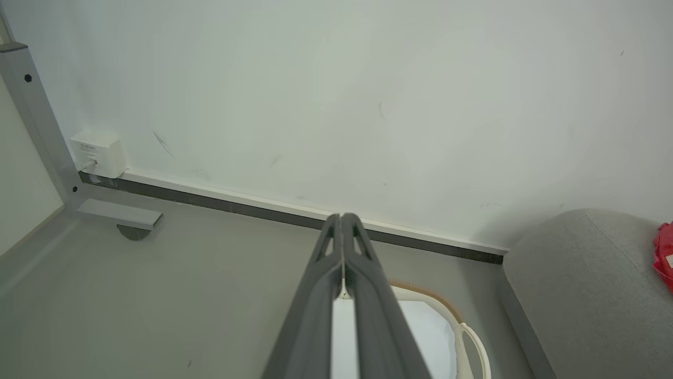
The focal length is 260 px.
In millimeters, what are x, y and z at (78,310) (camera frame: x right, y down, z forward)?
(-480, 201, 445)

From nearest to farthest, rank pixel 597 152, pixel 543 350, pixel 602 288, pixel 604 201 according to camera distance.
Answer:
pixel 602 288 < pixel 543 350 < pixel 597 152 < pixel 604 201

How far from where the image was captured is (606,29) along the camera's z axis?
0.42 metres

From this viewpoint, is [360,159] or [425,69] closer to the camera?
[425,69]

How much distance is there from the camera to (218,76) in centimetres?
50.0

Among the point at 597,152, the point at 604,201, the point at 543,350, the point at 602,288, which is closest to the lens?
the point at 602,288

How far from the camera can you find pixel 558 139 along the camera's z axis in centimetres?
55.9

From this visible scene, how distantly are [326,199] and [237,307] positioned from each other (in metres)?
0.33

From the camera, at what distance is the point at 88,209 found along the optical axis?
522 mm

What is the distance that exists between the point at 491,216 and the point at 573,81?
0.36 m

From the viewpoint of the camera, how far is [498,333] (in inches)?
24.74

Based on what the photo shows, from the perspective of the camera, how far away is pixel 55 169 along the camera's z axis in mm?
455

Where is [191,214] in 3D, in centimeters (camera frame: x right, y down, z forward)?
(-38.9, 3.3, 67.6)

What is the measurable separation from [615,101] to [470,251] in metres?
0.50

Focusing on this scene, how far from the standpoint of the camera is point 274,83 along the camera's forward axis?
507mm

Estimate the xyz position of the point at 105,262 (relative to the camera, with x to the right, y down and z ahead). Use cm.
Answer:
(-49.3, 12.8, 52.4)

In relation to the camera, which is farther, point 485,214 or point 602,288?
point 485,214

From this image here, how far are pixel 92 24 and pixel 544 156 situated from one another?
0.98 m

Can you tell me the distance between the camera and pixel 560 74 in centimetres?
47.7

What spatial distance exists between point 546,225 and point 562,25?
1.319 ft

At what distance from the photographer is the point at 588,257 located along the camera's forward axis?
46.3cm

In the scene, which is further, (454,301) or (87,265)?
(454,301)

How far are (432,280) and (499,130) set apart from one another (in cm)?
41.8
